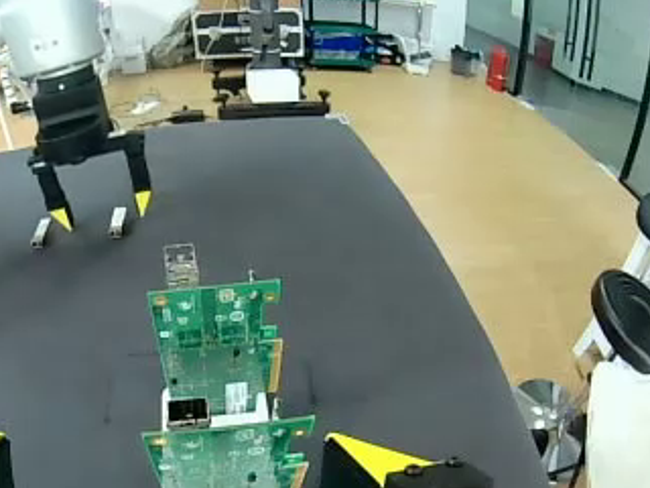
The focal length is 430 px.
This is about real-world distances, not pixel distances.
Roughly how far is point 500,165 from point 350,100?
3.842 feet

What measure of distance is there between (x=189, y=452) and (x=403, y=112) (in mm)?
3030

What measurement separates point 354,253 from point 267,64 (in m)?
2.184

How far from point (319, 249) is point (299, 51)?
3.220m

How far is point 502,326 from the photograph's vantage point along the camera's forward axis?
58.05 inches

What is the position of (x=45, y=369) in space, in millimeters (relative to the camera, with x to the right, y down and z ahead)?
(-233, 106, 296)

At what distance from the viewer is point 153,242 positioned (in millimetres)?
443

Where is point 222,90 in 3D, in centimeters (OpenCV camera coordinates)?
(-58.2, -96.4, 250.7)

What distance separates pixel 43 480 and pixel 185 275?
0.653 ft

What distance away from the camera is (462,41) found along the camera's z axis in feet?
14.176

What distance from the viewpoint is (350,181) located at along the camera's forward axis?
1.910ft

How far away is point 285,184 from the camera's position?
0.563 meters

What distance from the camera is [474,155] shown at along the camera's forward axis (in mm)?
2538

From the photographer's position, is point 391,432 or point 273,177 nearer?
point 391,432

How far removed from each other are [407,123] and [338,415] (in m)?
2.710

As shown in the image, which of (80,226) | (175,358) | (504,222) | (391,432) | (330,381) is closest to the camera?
(175,358)

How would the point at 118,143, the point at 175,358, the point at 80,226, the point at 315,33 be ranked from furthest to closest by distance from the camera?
the point at 315,33
the point at 80,226
the point at 118,143
the point at 175,358

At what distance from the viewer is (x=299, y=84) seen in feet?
7.854

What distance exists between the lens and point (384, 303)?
16.14 inches

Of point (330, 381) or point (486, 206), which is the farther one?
point (486, 206)

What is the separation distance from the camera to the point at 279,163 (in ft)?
1.984

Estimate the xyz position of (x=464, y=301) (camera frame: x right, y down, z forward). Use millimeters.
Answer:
(147, 54, 426)

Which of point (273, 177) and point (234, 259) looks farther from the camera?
point (273, 177)
